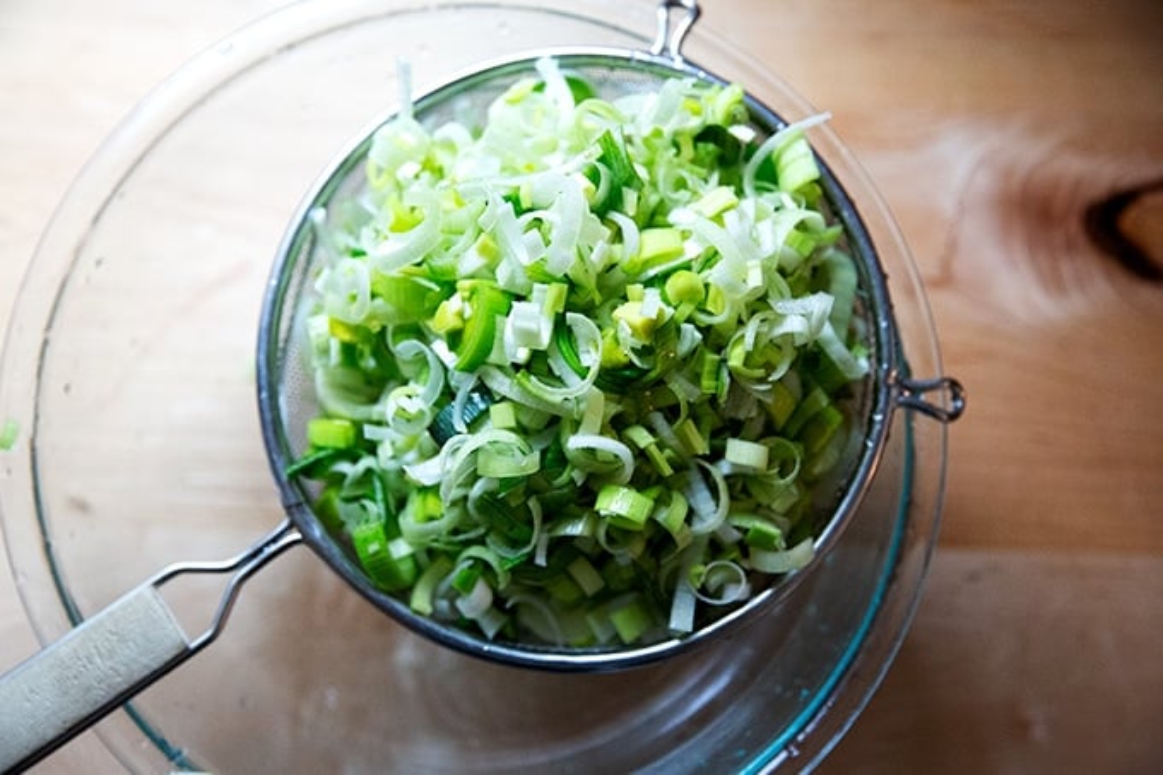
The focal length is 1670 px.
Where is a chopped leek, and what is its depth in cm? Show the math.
Position in the image: (582, 361)
Edge pixels: (383, 587), (801, 122)
Span in pixels = sqrt((801 - 383)^2 + (587 - 122)^2) = 625 px
True span ≈ 18.5 cm
Distance from the camera = focal length * true span / span in pixels = 1670 * 18.5 / 625 = 49.4 cm
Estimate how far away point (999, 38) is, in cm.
61.3
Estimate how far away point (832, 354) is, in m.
0.508
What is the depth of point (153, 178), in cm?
56.3
